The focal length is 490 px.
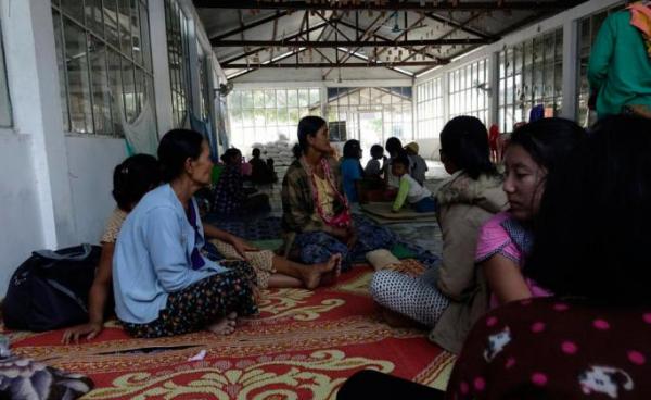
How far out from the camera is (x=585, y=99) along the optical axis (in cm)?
934

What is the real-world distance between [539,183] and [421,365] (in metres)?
0.81

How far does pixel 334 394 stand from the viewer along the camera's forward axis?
1513 millimetres

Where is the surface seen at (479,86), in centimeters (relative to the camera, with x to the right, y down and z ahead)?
(432, -319, 1386)

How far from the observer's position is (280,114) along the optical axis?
17.8m

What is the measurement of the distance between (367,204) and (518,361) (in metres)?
5.48

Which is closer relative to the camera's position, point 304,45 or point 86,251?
point 86,251

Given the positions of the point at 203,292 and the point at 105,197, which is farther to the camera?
the point at 105,197

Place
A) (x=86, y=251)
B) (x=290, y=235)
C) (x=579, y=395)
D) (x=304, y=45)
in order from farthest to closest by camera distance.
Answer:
(x=304, y=45), (x=290, y=235), (x=86, y=251), (x=579, y=395)

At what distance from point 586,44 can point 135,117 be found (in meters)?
8.70

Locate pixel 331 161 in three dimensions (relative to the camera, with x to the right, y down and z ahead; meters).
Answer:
(0.04, -0.25, 3.25)

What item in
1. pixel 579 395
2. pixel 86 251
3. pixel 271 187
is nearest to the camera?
pixel 579 395

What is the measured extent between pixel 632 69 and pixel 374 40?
41.0ft

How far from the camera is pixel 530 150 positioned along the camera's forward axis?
1.18m

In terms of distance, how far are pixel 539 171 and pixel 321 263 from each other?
1740mm

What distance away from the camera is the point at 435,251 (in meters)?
3.61

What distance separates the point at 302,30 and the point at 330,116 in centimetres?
505

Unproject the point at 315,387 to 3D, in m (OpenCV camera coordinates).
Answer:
(-0.03, 0.59, 1.56)

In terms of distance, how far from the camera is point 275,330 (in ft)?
6.85

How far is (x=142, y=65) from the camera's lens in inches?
202

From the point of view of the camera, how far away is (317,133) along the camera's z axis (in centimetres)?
296

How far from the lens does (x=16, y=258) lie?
2420 mm

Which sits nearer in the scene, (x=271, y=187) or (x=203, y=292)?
(x=203, y=292)
